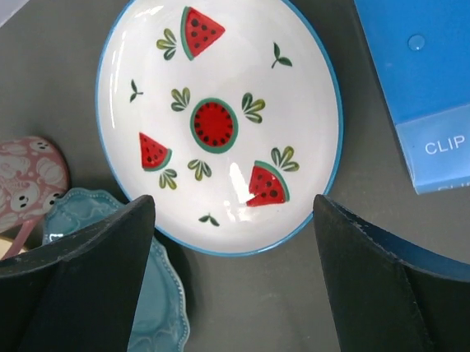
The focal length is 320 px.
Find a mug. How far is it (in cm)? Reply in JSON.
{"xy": [23, 173], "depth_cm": 30.5}
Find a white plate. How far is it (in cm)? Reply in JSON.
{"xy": [261, 56], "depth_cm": 21.2}
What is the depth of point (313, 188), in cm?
21.4
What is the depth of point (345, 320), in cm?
10.4
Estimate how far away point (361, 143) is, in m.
0.204
